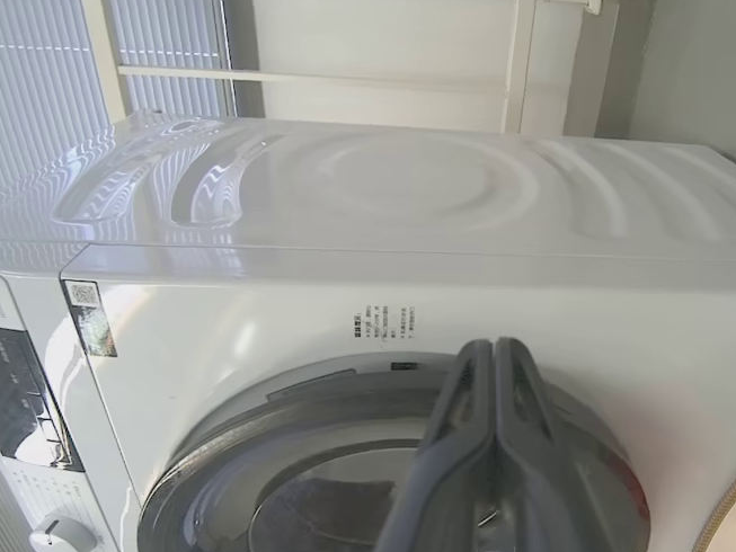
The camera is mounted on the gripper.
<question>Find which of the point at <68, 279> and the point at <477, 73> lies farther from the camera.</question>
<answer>The point at <477, 73></answer>
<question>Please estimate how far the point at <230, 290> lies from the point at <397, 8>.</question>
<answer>86.1 cm</answer>
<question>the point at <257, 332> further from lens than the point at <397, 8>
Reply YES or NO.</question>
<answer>NO</answer>
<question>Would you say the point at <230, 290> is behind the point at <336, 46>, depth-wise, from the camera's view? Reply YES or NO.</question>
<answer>NO</answer>
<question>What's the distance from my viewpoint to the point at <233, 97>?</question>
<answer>120.2 cm</answer>
